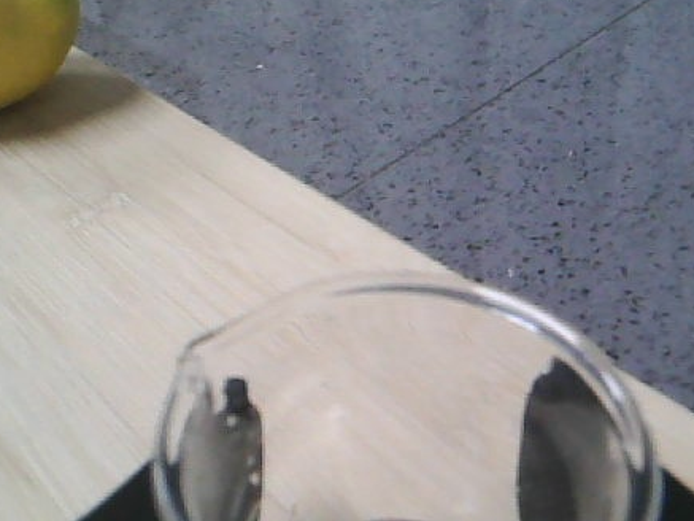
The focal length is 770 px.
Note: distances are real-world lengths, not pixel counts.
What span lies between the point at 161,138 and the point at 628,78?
6.62 inches

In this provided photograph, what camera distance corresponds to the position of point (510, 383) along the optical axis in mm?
96

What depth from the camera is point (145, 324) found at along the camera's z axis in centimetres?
18.4

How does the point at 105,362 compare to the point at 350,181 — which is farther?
the point at 350,181

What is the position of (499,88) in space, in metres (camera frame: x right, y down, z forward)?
(0.057, -0.065, 0.286)

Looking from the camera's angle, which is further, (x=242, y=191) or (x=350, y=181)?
(x=350, y=181)

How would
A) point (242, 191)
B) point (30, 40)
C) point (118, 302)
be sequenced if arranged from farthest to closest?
point (30, 40), point (242, 191), point (118, 302)

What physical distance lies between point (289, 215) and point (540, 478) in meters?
0.127

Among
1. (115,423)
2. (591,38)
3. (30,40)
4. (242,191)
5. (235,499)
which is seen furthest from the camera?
(591,38)

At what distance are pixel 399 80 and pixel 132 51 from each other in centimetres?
12.4

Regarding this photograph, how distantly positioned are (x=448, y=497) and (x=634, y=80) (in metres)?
0.218

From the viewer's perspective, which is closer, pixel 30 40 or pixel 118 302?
pixel 118 302

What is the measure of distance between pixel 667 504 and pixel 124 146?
20.3 centimetres

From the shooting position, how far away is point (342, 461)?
0.105m

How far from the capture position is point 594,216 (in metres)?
0.222

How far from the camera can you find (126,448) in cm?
15.8

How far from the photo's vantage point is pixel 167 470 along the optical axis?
0.276 feet

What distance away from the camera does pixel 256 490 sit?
95mm

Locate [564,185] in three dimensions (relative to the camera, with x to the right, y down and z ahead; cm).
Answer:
(6.7, -2.3, 23.5)

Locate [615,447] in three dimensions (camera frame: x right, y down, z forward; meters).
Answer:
(0.030, 0.021, 0.087)

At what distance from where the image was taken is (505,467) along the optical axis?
0.341 ft

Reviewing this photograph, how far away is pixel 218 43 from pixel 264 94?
2.18 inches

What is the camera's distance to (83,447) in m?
0.160
